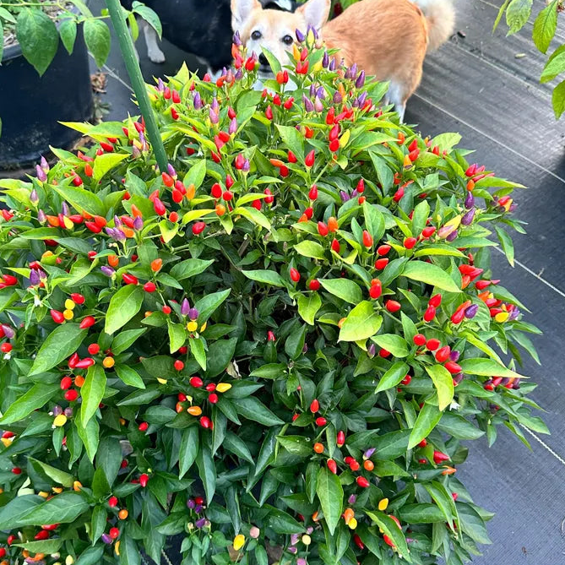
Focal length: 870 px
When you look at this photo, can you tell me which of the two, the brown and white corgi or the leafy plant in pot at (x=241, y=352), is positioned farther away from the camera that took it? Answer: The brown and white corgi is further.
